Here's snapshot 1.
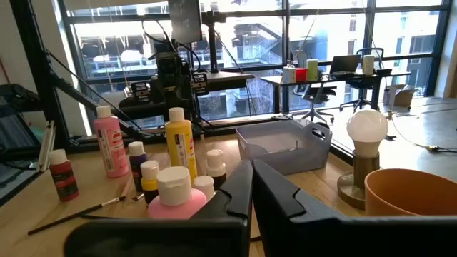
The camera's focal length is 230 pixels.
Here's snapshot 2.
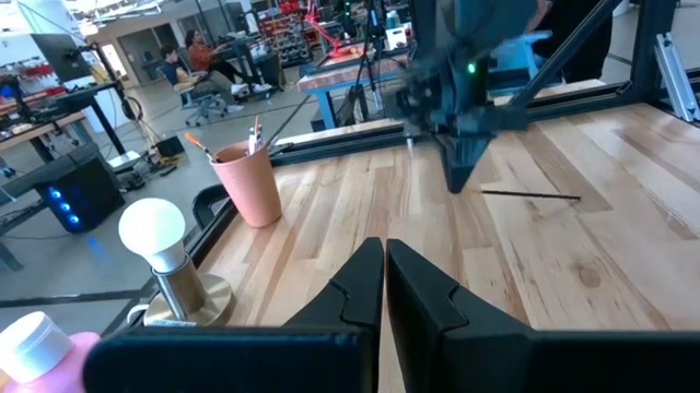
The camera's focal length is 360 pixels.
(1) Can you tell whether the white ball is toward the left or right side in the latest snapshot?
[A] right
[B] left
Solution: B
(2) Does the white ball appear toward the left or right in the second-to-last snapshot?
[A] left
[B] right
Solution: B
